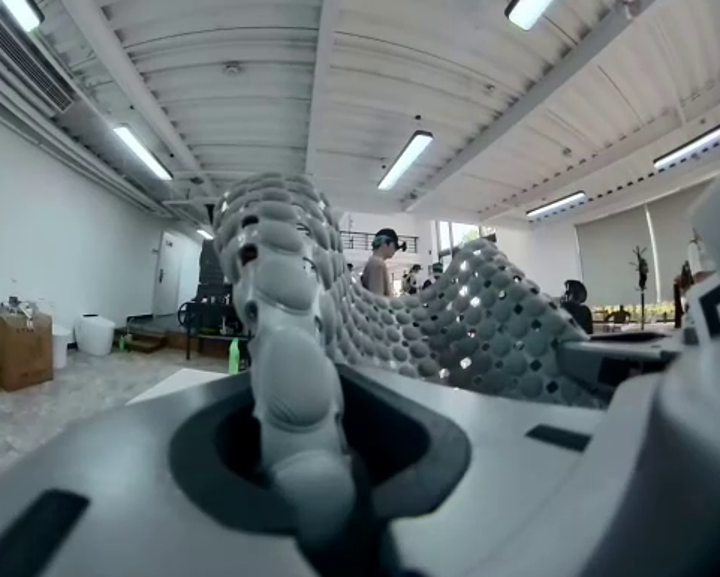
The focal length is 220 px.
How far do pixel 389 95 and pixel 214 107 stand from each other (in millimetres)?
1681

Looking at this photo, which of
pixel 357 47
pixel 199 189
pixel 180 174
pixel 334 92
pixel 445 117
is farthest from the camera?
pixel 199 189

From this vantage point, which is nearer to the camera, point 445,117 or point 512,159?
point 445,117

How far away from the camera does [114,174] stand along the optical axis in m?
1.619

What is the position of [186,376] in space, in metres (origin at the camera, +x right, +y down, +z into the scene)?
(-0.950, 0.542, 1.026)

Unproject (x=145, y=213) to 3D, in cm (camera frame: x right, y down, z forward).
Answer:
(-399.1, -130.7, 291.2)

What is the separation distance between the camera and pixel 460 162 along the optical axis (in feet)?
8.236

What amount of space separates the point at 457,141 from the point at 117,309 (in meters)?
5.593

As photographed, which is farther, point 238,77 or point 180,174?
point 180,174

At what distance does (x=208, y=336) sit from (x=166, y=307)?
8.423 feet

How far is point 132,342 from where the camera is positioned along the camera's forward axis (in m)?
2.342

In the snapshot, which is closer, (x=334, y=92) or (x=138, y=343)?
(x=334, y=92)

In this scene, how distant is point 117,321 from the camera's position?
2.472m

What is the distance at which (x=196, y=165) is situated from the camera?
2281 millimetres

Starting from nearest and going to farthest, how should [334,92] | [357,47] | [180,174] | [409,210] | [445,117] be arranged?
[357,47] → [334,92] → [445,117] → [180,174] → [409,210]

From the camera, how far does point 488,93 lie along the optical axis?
1.500m

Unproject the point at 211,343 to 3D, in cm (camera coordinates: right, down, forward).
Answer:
(-218.1, 90.8, 293.7)

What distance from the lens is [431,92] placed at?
154.4 centimetres

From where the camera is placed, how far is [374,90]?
1534 millimetres

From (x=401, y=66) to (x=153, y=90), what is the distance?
7.272 feet

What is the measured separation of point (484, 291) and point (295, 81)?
2.112 metres

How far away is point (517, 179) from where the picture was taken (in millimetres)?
3054

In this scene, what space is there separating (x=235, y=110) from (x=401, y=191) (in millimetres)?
2837
